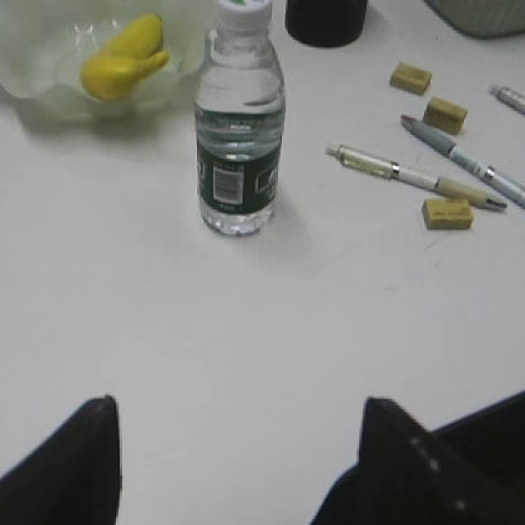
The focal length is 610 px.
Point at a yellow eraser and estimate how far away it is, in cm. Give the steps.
Location: (444, 212)
Opposite edges: (423, 213), (472, 213)
Size in pixels = 472 - 423 = 49 px
Physical size ≈ 3.5 cm
Distance from the camera = focal length * physical size / size in pixels = 610 * 3.5 / 49 = 43.6 cm
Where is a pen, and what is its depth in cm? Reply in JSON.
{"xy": [430, 136], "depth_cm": 51.4}
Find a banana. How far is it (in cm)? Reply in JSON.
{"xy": [109, 77], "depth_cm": 45.6}
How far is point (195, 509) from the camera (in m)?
0.344
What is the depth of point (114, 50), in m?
0.523
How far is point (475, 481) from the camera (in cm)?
8.7
